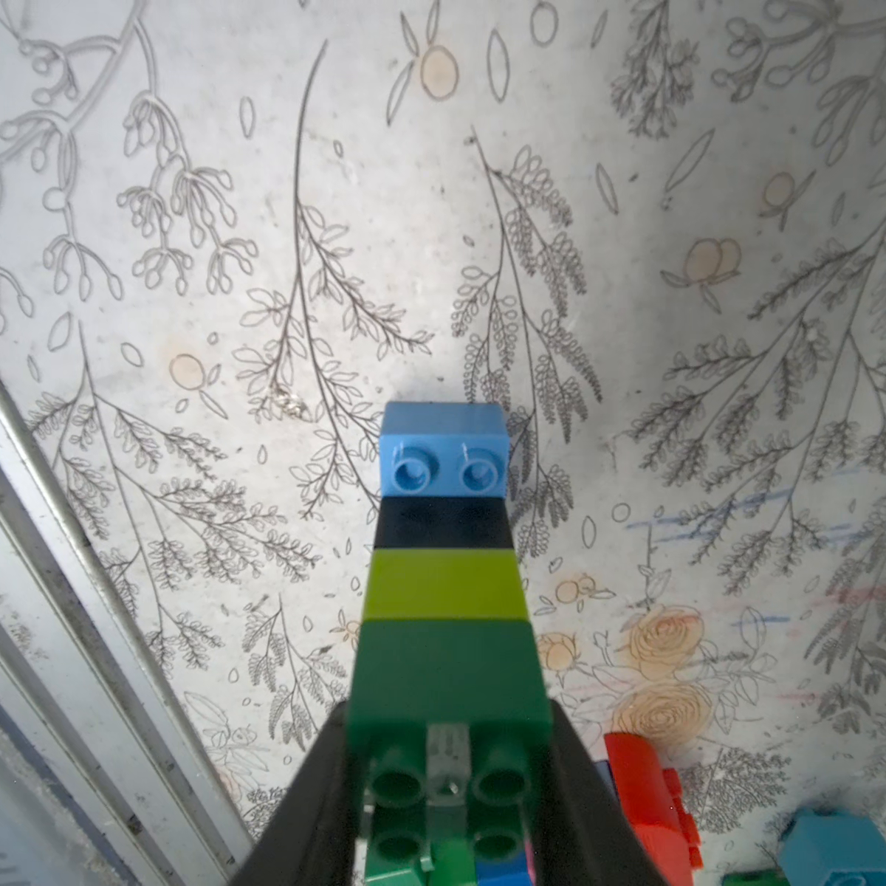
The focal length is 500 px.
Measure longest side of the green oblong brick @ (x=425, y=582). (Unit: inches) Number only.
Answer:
1.2
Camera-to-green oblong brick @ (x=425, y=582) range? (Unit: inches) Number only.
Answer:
3.9
